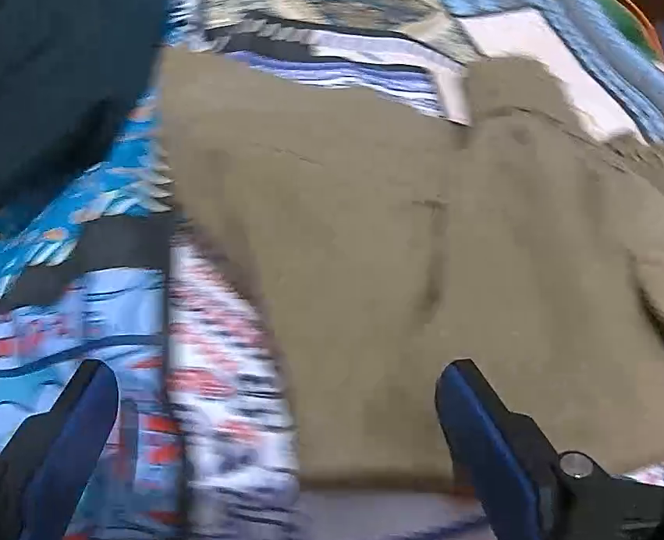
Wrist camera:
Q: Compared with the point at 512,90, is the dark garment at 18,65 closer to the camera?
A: no
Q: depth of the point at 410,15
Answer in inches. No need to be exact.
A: 14
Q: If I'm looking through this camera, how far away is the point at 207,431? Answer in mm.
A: 125
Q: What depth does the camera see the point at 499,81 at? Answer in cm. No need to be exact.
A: 21
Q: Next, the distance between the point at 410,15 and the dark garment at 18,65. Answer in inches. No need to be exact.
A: 12
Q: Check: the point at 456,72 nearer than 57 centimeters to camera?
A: yes
